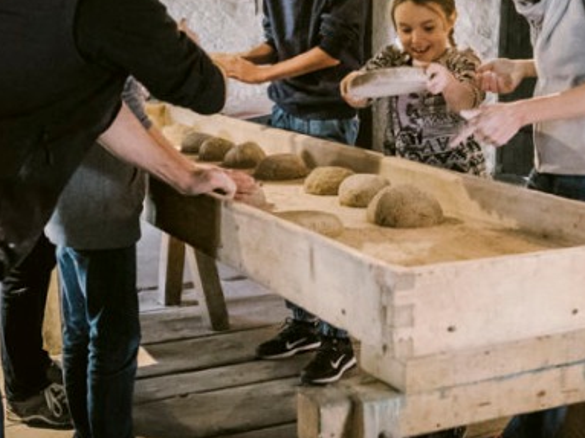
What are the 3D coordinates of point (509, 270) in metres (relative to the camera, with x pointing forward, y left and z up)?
(1.91, -0.40, -0.10)

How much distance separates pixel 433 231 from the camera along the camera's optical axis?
254 centimetres

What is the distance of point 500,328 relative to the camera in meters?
1.94

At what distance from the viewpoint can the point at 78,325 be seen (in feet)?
9.39

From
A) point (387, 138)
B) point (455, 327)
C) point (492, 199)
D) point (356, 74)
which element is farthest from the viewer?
point (387, 138)

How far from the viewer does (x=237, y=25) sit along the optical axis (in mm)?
7738

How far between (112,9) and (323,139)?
5.59ft

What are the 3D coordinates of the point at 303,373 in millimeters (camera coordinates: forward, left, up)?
(3759, -40, -549)

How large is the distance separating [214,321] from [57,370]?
831 millimetres

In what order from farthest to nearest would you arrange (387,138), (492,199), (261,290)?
(261,290) > (387,138) > (492,199)

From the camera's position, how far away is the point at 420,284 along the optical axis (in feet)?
6.05

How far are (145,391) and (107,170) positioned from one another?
137 cm

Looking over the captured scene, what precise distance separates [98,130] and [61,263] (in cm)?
81

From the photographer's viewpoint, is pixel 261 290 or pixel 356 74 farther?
pixel 261 290

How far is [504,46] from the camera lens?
275 inches

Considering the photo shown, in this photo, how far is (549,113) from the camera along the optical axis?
2.46 m

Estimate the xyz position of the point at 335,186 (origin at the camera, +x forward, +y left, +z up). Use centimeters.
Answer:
(304, -13, 9)

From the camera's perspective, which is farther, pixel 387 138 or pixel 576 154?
pixel 387 138

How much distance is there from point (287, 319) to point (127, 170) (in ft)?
5.50

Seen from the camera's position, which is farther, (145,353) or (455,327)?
(145,353)

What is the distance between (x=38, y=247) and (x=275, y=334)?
1.21m

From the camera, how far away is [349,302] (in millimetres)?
2010

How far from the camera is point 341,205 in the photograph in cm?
285
